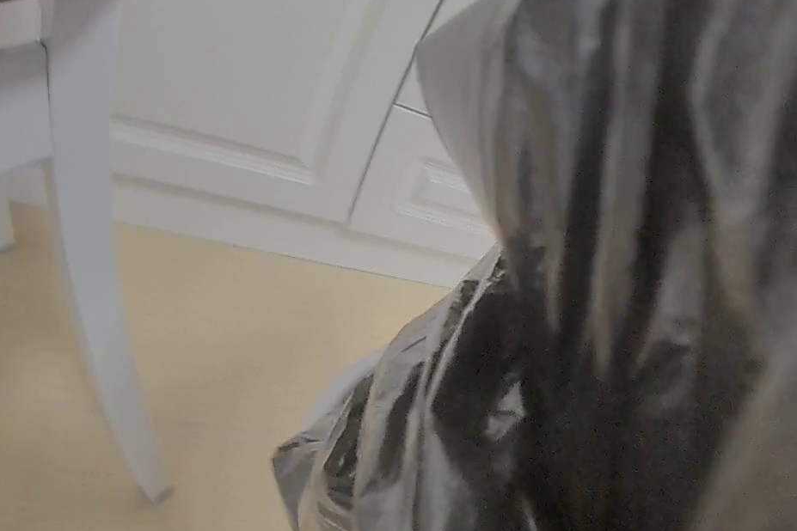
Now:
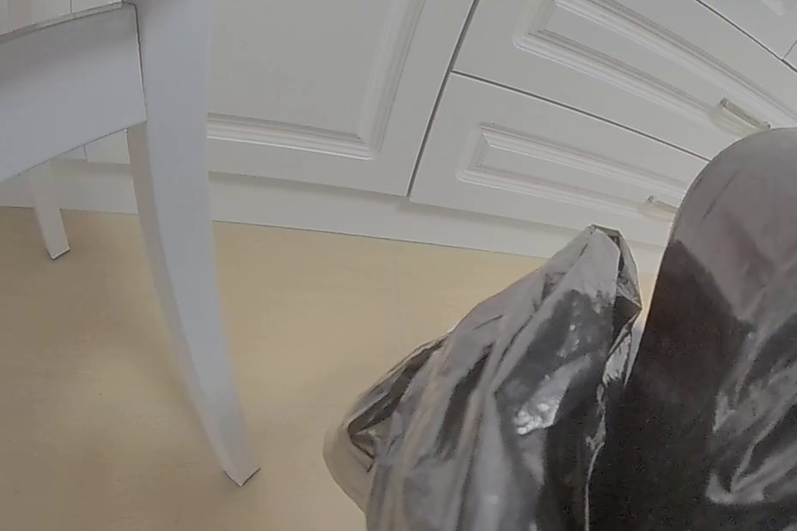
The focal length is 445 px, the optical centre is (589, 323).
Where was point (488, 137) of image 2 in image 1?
[430, 172]
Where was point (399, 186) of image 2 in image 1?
[339, 212]
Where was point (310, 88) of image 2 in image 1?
[257, 110]
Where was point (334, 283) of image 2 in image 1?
[266, 305]
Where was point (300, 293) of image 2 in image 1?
[231, 312]
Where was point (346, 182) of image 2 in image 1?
[287, 205]
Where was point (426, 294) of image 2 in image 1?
[357, 323]
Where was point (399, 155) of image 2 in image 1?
[340, 182]
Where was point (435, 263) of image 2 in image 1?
[371, 292]
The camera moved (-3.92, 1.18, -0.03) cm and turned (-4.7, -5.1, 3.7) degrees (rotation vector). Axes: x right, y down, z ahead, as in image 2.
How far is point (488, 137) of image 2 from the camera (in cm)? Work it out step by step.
In image 1: (430, 172)
Lens distortion: too large to triangulate
Depth by eye ≈ 51.3 cm
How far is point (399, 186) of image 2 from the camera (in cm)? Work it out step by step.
In image 1: (339, 212)
Lens distortion: too large to triangulate
Depth by eye ≈ 52.4 cm
